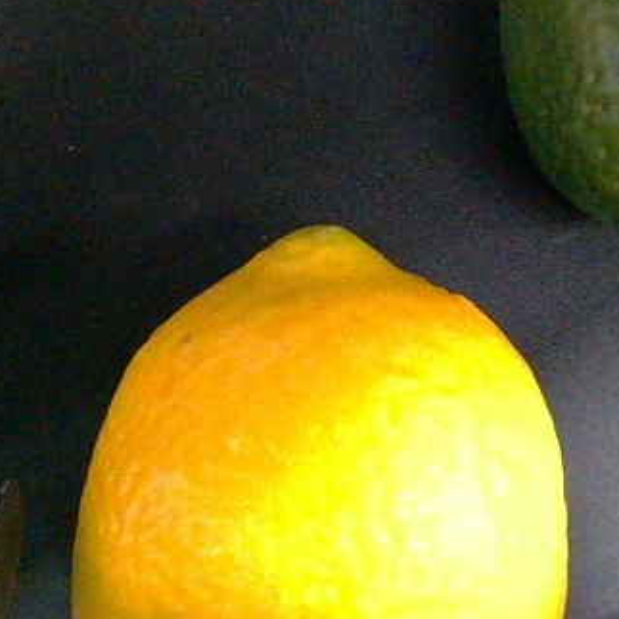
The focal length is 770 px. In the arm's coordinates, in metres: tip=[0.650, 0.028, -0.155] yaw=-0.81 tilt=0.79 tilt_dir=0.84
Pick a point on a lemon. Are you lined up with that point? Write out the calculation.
Lemon: pixel (322, 549)
Where the gripper would land if lowered vertically: (324, 508)
Offset right in the picture ≈ 0.000 m
Offset up in the picture ≈ -0.006 m
Picture right, in the arm's axes = (cos(yaw), sin(yaw)) = (cos(-0.81), sin(-0.81)) = (0.689, -0.724)
Picture up, in the arm's axes = (-sin(yaw), cos(yaw)) = (0.724, 0.689)
Move = offset right × picture right + offset up × picture up = 0.000 × (0.689, -0.724) + (-0.006) × (0.724, 0.689) = (-0.004, -0.004) m
Goal = tip + move = (0.650, 0.028) + (-0.004, -0.004) = (0.646, 0.024) m
Distance to move = √((-0.004)² + (-0.004)²) = 0.006 m
Lined up (within 0.02 m)? 0.006 < 0.02, so yes
